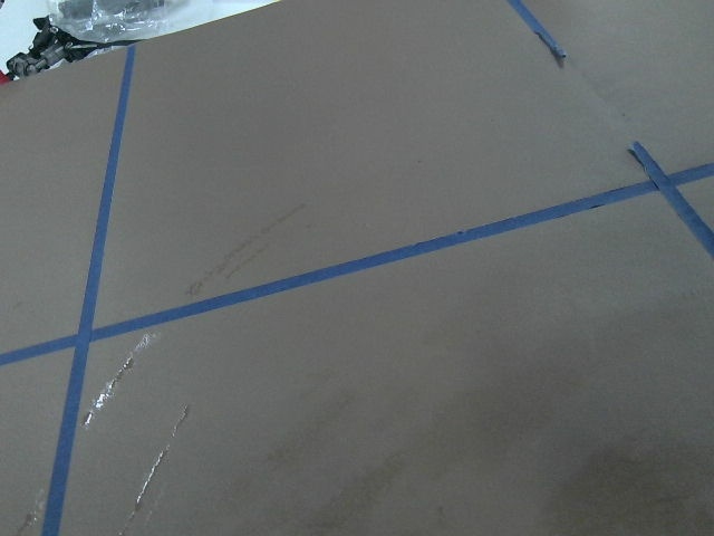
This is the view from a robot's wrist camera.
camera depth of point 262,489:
27.3 cm
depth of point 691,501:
23.2 cm
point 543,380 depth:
27.8 cm
